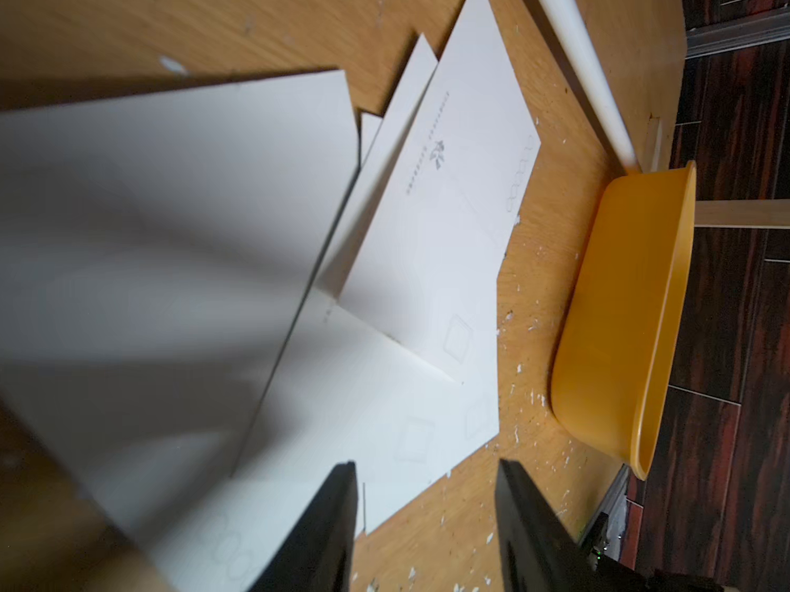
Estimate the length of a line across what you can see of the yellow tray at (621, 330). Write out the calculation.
Actual size ≈ 21.3 cm
Opposite edges: (596, 447), (650, 173)
Apparent size = √((650 - 596)² + (447 - 173)²) = 279 px
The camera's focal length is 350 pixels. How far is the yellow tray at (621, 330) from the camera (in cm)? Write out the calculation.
Depth = focal length · actual size / apparent size = 350 · 21.3 / 279 = 26.7 cm
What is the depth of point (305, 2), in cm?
9.3
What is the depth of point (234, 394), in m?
0.09
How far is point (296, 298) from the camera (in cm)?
10.1
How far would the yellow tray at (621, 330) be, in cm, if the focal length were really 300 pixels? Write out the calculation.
Depth = focal length · actual size / apparent size = 300 · 21.3 / 279 = 22.9 cm
